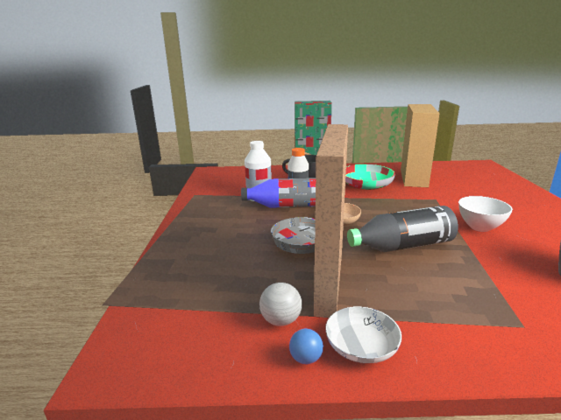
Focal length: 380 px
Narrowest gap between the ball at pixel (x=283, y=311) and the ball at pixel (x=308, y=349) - 2.7 cm
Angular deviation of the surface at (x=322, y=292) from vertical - 0 deg
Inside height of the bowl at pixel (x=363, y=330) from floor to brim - 1.8 cm
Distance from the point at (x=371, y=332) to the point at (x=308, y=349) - 10.3 cm
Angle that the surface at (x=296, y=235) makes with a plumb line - 90 deg
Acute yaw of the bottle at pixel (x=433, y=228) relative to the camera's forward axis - 75 deg
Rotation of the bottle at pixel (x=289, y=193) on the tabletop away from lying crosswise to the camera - 1 deg
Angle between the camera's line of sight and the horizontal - 24 deg
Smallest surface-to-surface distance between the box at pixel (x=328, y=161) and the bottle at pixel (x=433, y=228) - 1.3 cm
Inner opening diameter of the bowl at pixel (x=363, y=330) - 8.8 cm
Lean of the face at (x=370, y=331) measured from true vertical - 89 deg
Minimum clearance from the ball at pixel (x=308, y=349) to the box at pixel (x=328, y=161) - 5.8 cm
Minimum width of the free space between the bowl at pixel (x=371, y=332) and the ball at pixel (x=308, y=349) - 1.0 cm
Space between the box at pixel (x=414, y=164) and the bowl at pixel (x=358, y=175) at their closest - 2.8 cm
